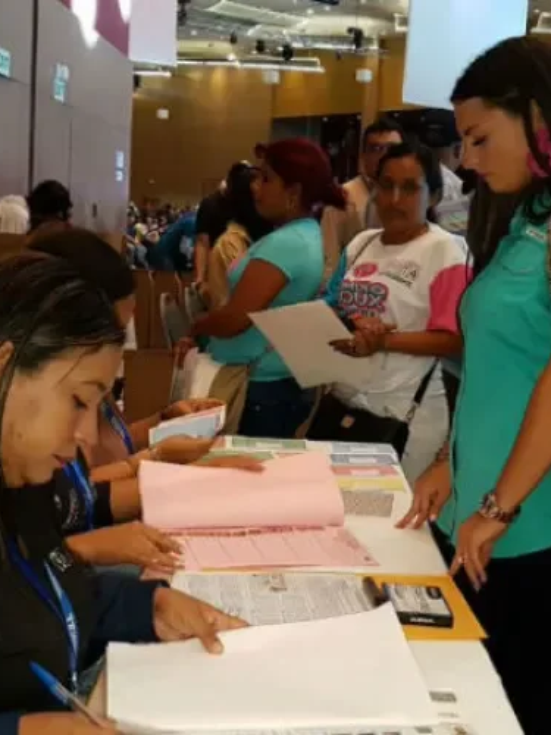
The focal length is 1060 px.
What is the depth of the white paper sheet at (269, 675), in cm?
114.1
